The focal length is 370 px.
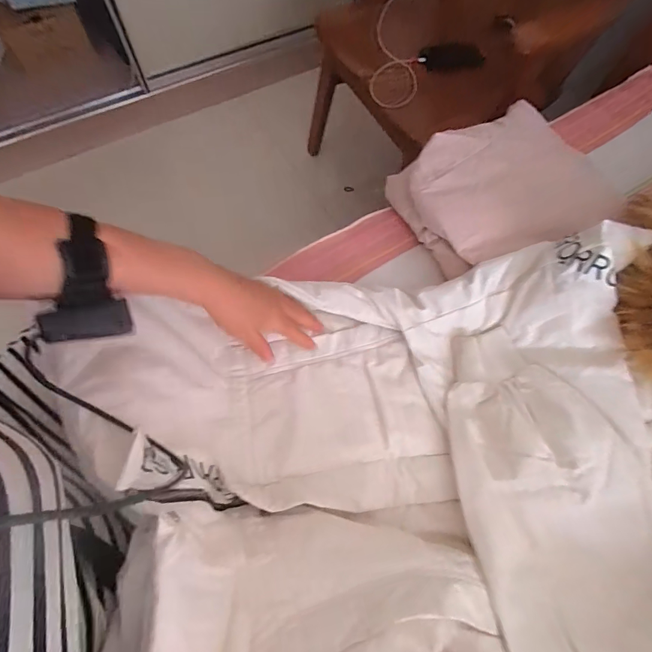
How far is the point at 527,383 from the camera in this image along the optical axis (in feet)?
1.54

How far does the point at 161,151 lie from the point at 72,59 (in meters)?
0.33

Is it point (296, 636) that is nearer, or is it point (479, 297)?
point (296, 636)

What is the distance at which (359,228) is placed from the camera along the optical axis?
24.20 inches

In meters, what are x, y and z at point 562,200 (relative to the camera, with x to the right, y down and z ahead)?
(0.330, -0.175, 0.522)

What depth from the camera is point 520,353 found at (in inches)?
19.50

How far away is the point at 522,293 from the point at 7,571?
0.52 metres

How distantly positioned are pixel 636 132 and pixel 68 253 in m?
0.92

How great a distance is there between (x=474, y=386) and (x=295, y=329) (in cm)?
23.5

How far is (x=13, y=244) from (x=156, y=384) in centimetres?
17.8

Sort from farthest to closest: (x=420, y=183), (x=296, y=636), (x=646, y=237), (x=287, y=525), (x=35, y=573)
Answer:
(x=420, y=183)
(x=646, y=237)
(x=287, y=525)
(x=296, y=636)
(x=35, y=573)

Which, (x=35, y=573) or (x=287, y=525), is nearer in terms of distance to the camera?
(x=35, y=573)

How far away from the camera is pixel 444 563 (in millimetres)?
352

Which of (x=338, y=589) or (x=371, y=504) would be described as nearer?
(x=338, y=589)

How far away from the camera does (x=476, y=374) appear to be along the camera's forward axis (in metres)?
0.48

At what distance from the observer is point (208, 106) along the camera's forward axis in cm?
135.5

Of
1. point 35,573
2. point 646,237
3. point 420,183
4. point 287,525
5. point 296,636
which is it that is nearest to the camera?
point 35,573

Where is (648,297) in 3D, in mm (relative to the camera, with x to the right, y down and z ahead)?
(352, -31, 408)

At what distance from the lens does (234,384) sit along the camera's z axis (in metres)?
0.47

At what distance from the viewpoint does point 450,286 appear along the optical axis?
501 millimetres

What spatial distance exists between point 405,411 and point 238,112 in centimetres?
136.7

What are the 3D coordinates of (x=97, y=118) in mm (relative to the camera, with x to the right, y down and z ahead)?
(-773, -702, 1263)

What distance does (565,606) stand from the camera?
39.8 cm
